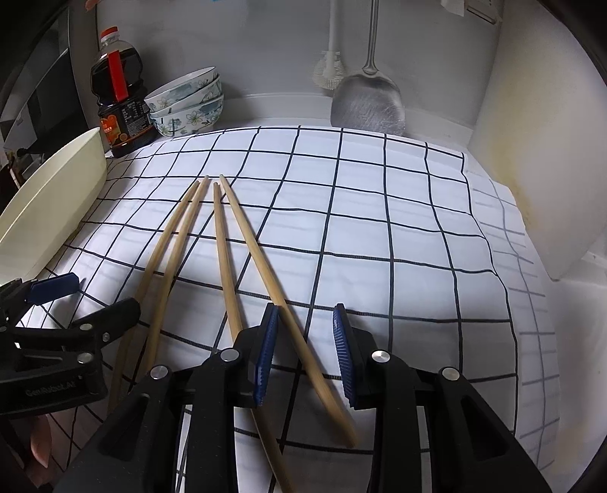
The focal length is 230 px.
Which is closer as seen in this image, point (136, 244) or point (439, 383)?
point (439, 383)

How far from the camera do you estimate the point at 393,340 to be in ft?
0.386

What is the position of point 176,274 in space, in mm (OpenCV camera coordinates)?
(-89, 11, 144)

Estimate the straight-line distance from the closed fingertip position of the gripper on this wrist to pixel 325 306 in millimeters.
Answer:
14

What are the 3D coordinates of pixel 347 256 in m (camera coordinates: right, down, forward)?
(0.028, -0.001, 0.152)

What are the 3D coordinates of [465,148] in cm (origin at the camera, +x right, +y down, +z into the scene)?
(27.5, -18.8, 29.7)

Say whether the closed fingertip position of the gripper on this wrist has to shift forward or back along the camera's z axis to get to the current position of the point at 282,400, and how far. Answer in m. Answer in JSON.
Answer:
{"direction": "back", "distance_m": 0.029}

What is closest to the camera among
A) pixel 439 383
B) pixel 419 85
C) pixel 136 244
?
pixel 439 383

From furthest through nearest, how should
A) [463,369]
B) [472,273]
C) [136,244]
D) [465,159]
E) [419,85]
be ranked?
[419,85] > [465,159] > [136,244] > [472,273] > [463,369]

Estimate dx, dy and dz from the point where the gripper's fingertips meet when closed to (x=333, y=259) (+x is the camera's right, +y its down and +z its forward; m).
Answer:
(0.017, -0.036, 0.022)

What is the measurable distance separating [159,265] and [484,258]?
0.248 metres

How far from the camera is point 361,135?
0.219 m

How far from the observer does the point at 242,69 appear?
0.271 metres

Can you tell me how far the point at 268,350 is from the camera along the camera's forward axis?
3.48 inches

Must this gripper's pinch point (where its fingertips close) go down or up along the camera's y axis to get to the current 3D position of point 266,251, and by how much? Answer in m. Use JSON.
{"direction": "up", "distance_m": 0.041}

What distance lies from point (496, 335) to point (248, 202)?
213 mm

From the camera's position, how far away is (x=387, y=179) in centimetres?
20.4

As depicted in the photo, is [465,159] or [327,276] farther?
[465,159]

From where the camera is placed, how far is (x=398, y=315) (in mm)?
126

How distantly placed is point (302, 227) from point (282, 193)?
0.045 meters

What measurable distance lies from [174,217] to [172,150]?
13.1 cm

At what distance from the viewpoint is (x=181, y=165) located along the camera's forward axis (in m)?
0.226

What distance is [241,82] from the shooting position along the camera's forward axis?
0.948 ft

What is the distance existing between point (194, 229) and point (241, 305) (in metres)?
0.081

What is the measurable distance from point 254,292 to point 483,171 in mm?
353

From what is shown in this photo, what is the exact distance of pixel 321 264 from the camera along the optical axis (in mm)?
150
